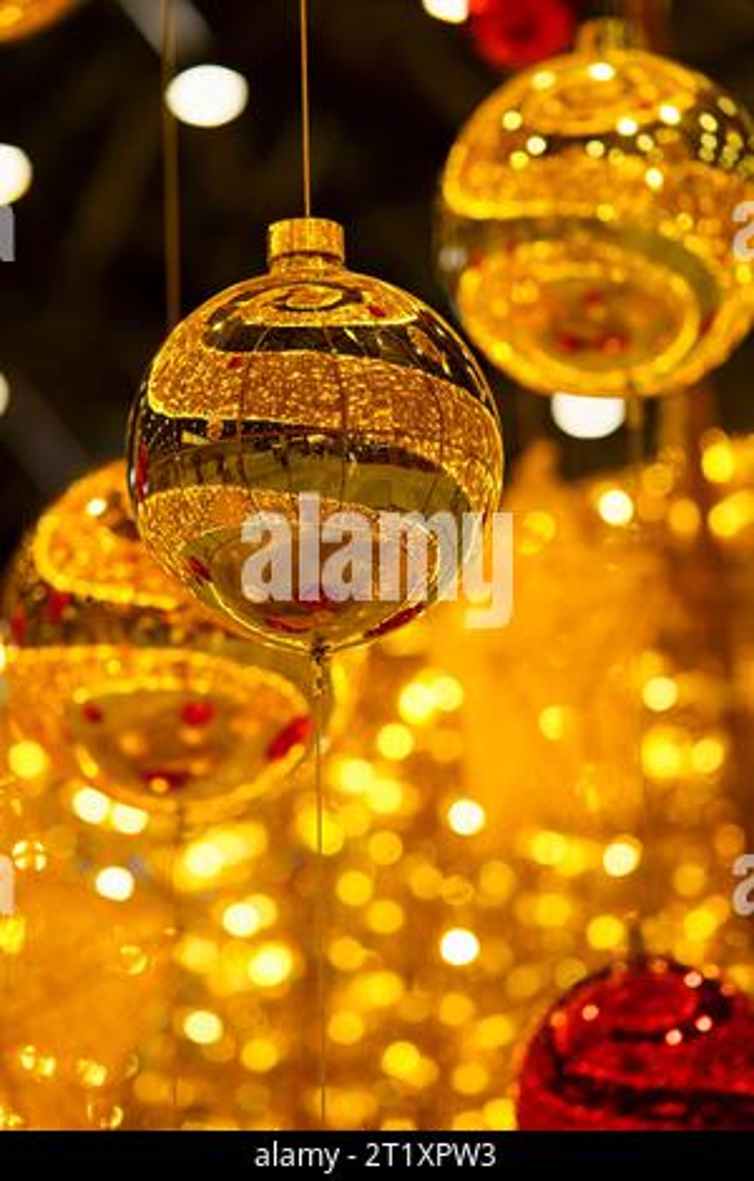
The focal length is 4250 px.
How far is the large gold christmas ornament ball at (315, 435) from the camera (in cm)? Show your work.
Edges: (173, 329), (453, 576)
Actual span ≈ 10.5 cm
Apparent span = √((453 − 173)² + (576 − 329)²) = 373 px
Distance = focal length × actual span / apparent span = 4250 × 10.5 / 373 = 119.6 cm
